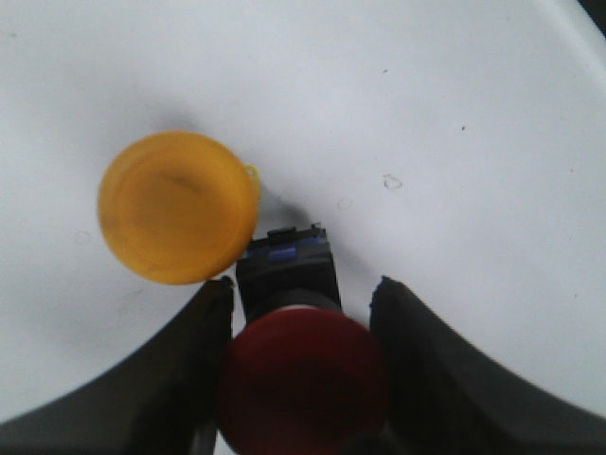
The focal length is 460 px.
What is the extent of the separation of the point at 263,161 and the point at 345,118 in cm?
3.8

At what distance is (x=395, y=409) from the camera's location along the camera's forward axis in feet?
0.341

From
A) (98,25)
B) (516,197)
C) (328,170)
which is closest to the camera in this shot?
(98,25)

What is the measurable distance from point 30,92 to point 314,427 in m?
0.147

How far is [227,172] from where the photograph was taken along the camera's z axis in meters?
0.115

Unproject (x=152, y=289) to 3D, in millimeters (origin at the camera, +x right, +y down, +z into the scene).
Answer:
(-60, 33, 185)

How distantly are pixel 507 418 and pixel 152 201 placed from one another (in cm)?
8.4

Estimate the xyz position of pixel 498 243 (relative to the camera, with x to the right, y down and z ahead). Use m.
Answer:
(0.090, 0.017, 0.216)

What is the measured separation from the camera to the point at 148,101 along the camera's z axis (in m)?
0.174

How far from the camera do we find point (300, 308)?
0.101 metres

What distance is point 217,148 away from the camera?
4.68 inches

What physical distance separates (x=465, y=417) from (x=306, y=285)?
67 mm

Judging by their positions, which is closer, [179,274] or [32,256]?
[179,274]

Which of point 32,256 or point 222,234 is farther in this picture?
point 32,256

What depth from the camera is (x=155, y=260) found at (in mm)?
112

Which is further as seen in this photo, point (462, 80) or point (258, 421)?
point (462, 80)

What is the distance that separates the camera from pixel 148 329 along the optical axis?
18.7 cm

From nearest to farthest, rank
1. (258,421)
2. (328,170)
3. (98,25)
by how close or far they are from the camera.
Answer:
1. (258,421)
2. (98,25)
3. (328,170)

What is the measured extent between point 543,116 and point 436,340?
0.525 ft

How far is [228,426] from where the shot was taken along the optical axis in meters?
0.099

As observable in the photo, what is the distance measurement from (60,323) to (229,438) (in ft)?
0.364

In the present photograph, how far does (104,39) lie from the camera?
167 mm

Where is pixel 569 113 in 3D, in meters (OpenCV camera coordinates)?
(0.121, -0.043, 0.214)
